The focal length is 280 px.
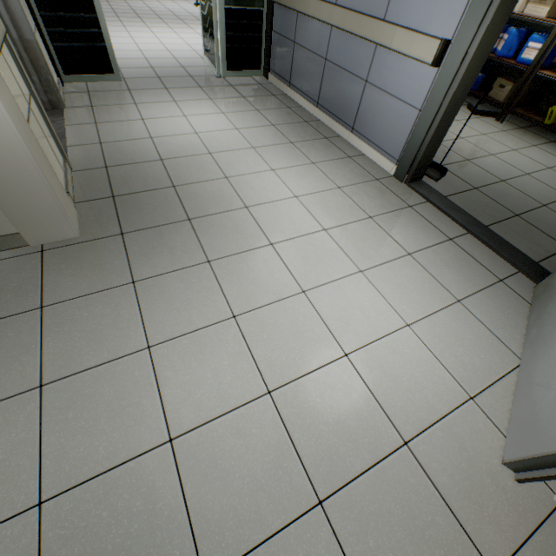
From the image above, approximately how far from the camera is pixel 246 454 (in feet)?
4.15

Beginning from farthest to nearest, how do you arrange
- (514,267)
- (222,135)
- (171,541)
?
1. (222,135)
2. (514,267)
3. (171,541)

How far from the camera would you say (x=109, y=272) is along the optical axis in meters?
1.84

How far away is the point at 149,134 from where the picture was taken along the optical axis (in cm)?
312

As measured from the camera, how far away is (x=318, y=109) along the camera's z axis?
12.6ft

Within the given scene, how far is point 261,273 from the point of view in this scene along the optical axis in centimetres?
197

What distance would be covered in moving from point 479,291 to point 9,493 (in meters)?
2.84

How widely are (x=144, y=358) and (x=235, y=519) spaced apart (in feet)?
2.82

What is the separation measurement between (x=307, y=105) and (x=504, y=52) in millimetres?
3214

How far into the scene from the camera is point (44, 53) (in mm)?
3236

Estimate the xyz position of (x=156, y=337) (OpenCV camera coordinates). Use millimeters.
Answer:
(-690, 339, 1583)

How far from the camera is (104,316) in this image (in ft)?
5.36

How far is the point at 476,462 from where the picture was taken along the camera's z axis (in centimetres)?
134

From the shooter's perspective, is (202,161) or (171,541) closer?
(171,541)

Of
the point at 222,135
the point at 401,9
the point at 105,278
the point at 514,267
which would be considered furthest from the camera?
the point at 222,135

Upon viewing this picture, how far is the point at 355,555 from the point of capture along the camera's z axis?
1.09 m

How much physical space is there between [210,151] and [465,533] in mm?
3404

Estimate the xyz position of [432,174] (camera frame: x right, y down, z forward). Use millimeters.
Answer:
(1752, -1179, 3158)

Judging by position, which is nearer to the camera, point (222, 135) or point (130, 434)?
point (130, 434)

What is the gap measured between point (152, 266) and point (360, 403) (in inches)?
61.5

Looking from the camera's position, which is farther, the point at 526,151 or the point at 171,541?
the point at 526,151

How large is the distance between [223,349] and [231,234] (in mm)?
978

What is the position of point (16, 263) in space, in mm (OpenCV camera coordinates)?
(-1708, -93, 1812)
